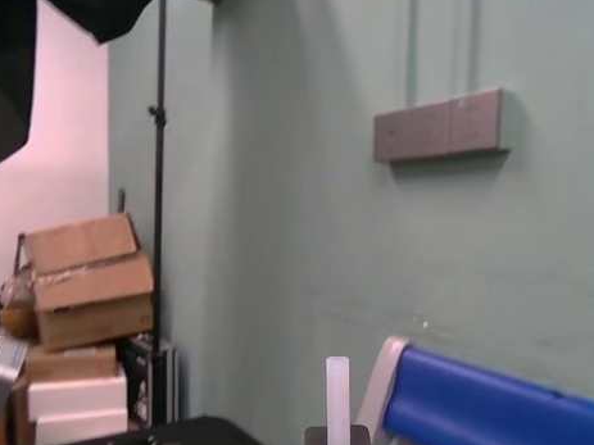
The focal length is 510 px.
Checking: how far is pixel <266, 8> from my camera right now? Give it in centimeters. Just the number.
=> 131.9
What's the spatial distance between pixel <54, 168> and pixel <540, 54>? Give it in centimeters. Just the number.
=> 228.8
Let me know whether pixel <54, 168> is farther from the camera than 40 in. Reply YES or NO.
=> YES
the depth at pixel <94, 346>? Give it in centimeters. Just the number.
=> 179.1
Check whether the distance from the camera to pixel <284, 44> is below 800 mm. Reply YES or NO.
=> NO
